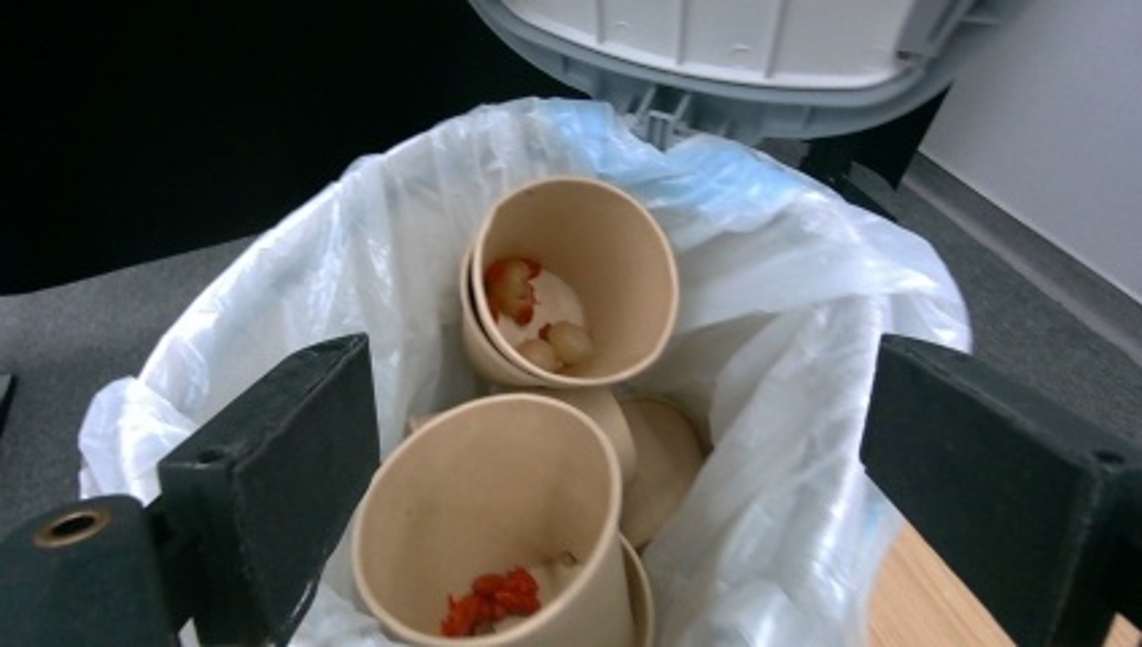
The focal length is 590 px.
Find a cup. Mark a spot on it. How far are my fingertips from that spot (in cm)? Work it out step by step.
Where the fingertips would meet: at (615, 357), depth ≈ 11.2 cm
Cup: at (564, 222), depth ≈ 23.1 cm
Ahead = object depth - fingertip depth = 23.1 - 11.2 = 11.9 cm
Right of the fingertips ≈ -1.1 cm
Down from the fingertips ≈ -4.6 cm
Total distance = sqrt(ahead^2 + right^2 + down^2) = sqrt(11.9^2 + (-1.1)^2 + (-4.6)^2) = 12.8 cm
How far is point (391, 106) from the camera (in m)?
1.088
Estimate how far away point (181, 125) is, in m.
0.986
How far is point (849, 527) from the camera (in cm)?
12.8
